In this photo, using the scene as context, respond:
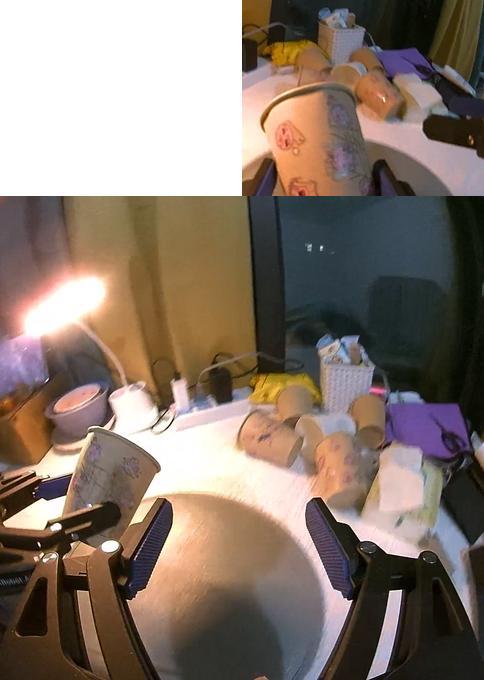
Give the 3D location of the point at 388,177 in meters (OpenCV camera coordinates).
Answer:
(0.014, 0.040, 0.095)

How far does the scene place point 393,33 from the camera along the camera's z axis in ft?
3.84

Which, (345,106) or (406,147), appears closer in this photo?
(345,106)

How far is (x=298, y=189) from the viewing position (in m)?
0.09

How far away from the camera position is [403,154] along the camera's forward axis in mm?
304

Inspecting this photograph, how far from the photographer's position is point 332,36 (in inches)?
18.57

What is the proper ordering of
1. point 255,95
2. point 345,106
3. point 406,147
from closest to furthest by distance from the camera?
point 345,106
point 406,147
point 255,95

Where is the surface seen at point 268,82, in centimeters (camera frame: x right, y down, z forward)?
(-20.4, -3.7, 40.5)

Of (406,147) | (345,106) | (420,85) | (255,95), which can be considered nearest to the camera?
(345,106)

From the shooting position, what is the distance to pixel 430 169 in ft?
0.96

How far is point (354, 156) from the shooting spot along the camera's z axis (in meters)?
0.10

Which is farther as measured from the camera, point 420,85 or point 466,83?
point 466,83

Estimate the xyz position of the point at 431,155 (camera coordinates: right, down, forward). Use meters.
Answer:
(0.120, 0.095, 0.321)

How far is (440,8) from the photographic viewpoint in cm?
98.4

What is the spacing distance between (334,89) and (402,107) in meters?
0.28

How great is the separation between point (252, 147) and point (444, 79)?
0.52 metres

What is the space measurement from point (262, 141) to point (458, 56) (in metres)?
1.09

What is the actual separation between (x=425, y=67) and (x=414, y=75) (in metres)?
0.18

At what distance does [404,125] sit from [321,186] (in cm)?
30.6

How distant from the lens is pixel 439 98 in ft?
1.21

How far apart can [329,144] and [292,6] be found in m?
0.55

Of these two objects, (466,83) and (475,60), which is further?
(475,60)

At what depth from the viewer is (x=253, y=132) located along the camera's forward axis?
27.1cm
